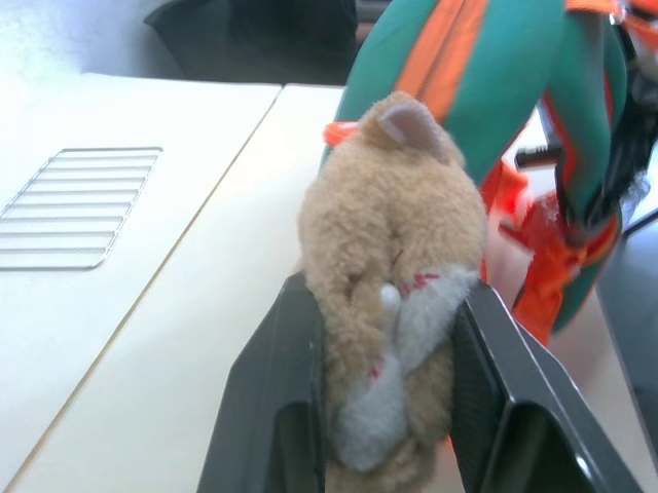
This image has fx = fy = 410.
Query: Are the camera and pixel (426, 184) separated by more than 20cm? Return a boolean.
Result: false
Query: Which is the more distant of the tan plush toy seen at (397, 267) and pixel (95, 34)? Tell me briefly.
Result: It would be pixel (95, 34).
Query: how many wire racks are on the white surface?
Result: just one
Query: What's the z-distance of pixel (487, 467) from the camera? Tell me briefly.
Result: The camera is 6.1cm from pixel (487, 467).
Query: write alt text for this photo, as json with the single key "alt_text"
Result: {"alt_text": "a fuzzy tan stuffed toy with pale grey patches held between two black gripper fingers, above a white table with a wire rack and something green and orange behind it"}
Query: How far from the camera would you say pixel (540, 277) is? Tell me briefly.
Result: Estimated at 27.7cm.
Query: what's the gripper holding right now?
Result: a tan plush toy
